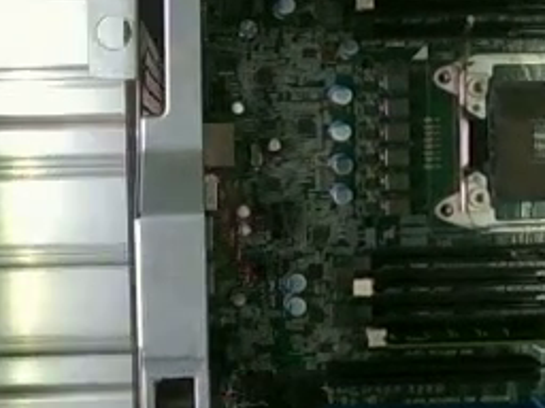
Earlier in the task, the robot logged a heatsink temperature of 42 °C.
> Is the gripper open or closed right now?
Can't tell; no gripper is clearly visible.
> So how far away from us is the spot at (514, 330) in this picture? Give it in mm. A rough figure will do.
approx. 360 millimetres
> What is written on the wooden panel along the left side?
The left side is silvery metal, not wood.
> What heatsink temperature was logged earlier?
The logged heatsink temperature was 42 °C.
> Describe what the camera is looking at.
The view looks down into an opened computer, with ridged silvery metal on the left and a dark green circuit board on the right. The board carries round capacitors, long dark slots and a processor socket area with a metal bracket near the right edge.
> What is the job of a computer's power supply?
Converting mains AC into low-voltage DC.
